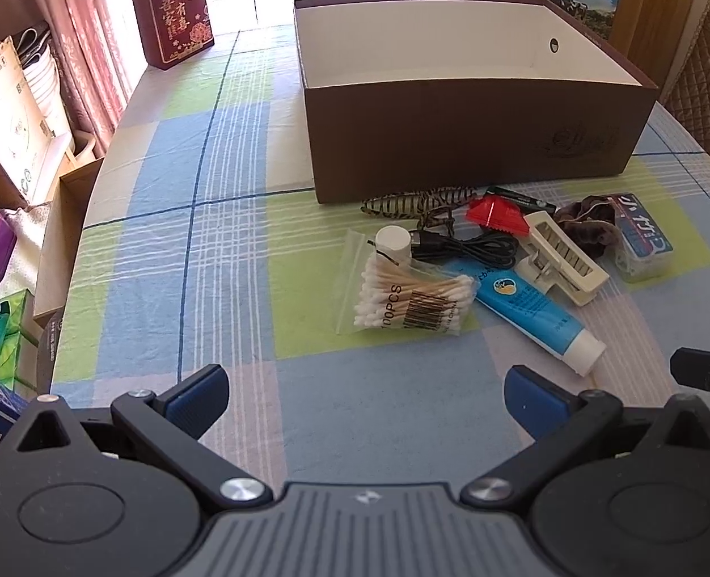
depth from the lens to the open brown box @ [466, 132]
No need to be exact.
0.32 m
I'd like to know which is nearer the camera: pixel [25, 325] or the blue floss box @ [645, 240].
the blue floss box @ [645, 240]
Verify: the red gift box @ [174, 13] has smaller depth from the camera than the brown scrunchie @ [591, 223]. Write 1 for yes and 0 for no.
0
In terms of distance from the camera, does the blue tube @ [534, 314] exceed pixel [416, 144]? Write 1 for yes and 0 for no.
0
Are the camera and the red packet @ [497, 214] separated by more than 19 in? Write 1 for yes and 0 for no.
0
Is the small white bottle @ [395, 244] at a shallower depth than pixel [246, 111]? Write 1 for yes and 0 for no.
1
